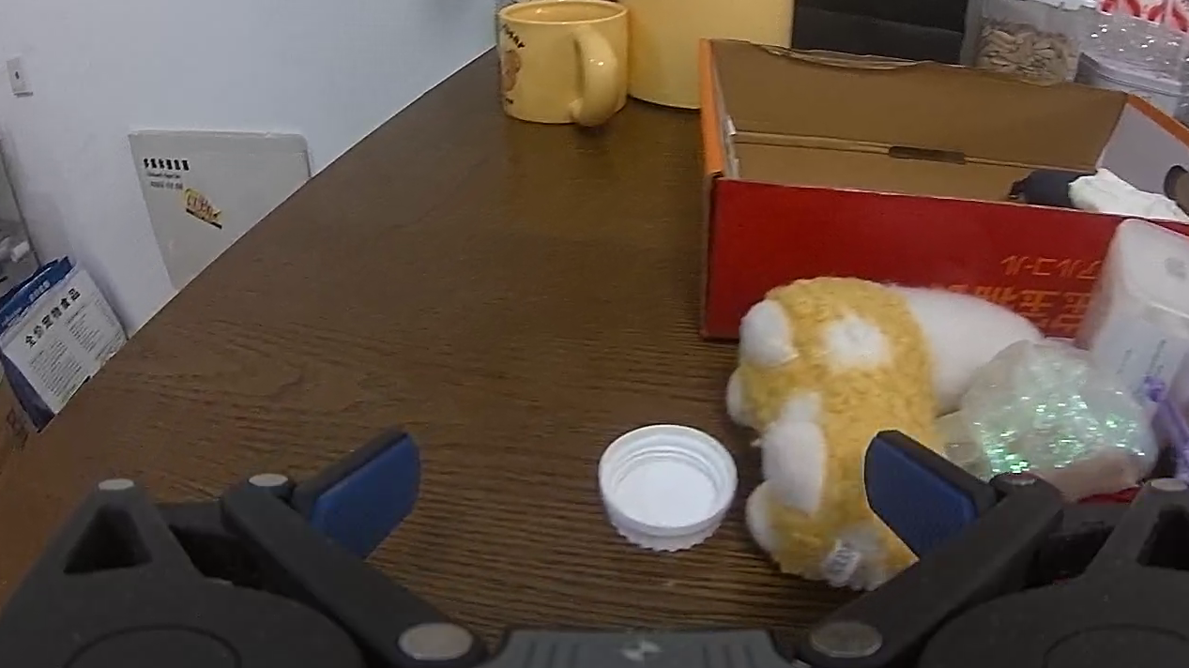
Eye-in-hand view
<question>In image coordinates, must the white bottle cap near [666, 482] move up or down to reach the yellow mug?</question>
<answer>up</answer>
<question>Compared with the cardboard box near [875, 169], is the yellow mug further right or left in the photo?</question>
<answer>left</answer>
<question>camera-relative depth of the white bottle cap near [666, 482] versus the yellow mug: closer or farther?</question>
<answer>closer</answer>
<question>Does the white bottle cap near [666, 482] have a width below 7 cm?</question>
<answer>Yes.</answer>
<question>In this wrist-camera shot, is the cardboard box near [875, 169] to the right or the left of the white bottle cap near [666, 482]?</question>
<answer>right</answer>
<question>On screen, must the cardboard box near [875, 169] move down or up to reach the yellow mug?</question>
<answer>up</answer>
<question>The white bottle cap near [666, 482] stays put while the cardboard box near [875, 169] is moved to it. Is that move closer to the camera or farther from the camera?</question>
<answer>closer</answer>
